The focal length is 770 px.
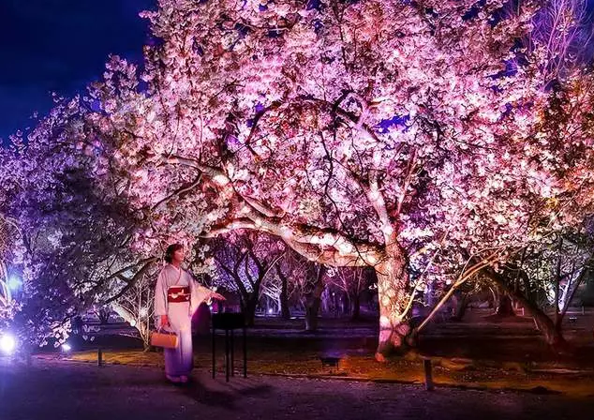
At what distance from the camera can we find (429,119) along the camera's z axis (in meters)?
15.0

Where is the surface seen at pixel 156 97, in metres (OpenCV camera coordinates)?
(-2.78, -2.22, 15.13)

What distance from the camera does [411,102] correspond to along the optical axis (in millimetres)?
15134

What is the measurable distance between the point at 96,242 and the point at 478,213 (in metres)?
7.82

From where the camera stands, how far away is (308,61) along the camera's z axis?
50.1ft

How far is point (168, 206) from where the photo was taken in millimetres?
15733

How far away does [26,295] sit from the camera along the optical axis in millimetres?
14634

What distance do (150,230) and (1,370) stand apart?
5.01 metres

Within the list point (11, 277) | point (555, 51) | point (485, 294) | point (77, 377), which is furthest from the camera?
point (485, 294)

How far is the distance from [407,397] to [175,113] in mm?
7358

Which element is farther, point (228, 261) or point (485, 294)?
point (485, 294)

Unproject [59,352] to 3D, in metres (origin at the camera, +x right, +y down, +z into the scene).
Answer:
(-7.40, 4.45, 23.77)

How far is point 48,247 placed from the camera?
52.7 feet

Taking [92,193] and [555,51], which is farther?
[555,51]

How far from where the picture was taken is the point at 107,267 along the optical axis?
51.0ft

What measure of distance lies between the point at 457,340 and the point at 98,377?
1525 cm

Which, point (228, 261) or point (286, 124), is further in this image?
point (228, 261)

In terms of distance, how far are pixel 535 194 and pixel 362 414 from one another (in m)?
8.68

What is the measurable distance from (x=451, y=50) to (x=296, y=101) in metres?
3.38

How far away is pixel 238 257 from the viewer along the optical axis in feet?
129

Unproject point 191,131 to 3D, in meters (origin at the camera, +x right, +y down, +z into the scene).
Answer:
(-2.10, -1.56, 15.22)

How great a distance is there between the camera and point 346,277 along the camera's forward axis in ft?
147

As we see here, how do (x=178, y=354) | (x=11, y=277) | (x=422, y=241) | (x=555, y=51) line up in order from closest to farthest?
1. (x=178, y=354)
2. (x=422, y=241)
3. (x=555, y=51)
4. (x=11, y=277)
